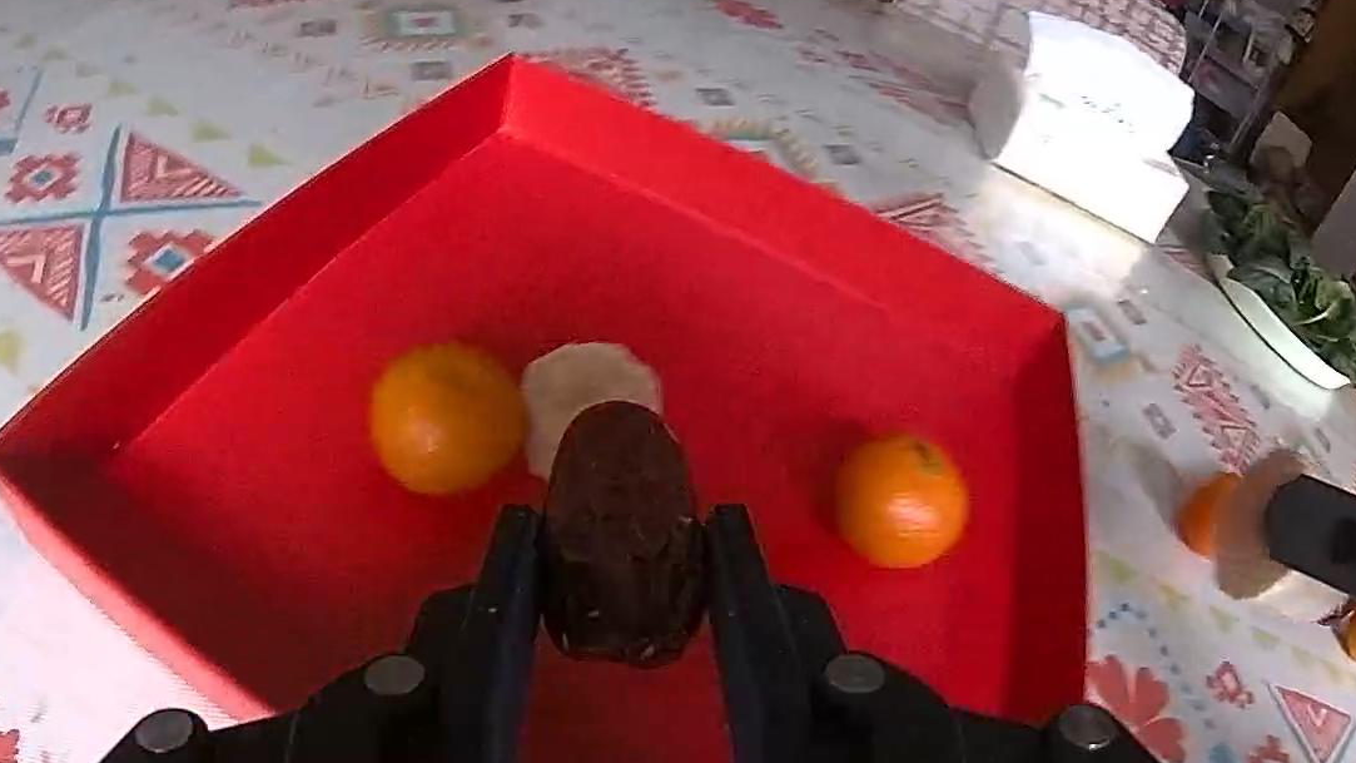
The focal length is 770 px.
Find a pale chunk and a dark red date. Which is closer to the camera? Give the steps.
Pale chunk: at (592, 372), depth ≈ 18.3 cm
Dark red date: at (624, 535), depth ≈ 10.4 cm
Compare the depths: 10.4 < 18.3
Closer: dark red date
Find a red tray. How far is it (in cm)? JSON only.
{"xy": [329, 222], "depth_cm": 21.1}
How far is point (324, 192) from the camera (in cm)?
20.3
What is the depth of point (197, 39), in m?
0.307
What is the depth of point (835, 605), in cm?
18.0
